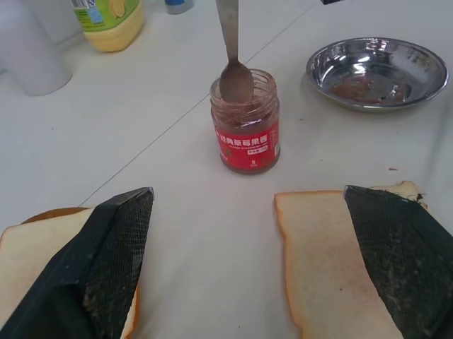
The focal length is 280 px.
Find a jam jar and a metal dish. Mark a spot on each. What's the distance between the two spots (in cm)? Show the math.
Jam jar: pixel (248, 130), depth ≈ 21.4 cm
Metal dish: pixel (376, 71), depth ≈ 32.1 cm
Offset in the image plane ≈ 18.0 cm
Depth offset = 32.1 - 21.4 = 10.7 cm
Straight-line distance = √(offset in the image plane² + depth offset²) = √(18.0² + 10.7²) = 20.9 cm
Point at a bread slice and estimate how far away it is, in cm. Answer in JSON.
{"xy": [329, 261], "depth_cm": 18.4}
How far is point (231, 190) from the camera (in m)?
0.248
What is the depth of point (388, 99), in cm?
29.3
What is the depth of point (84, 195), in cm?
27.3
